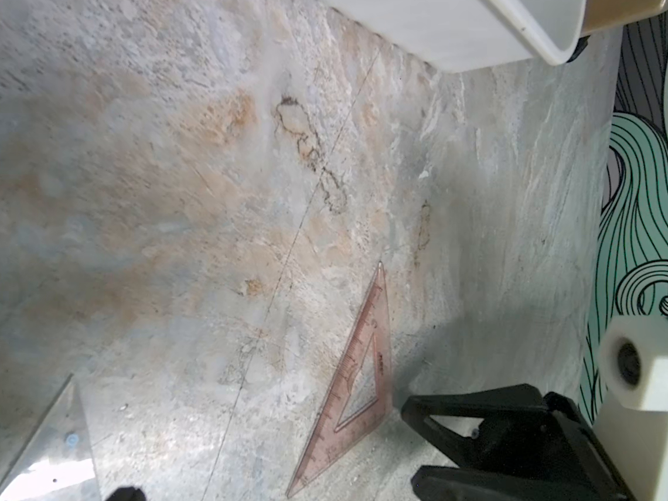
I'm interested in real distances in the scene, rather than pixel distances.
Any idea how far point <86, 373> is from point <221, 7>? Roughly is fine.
122 millimetres.
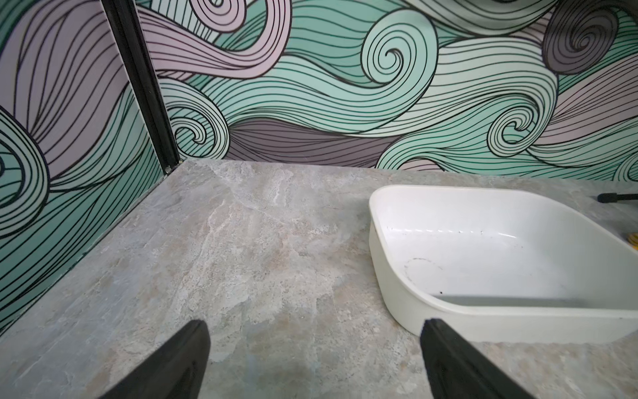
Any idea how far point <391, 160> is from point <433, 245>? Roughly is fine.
244 millimetres.
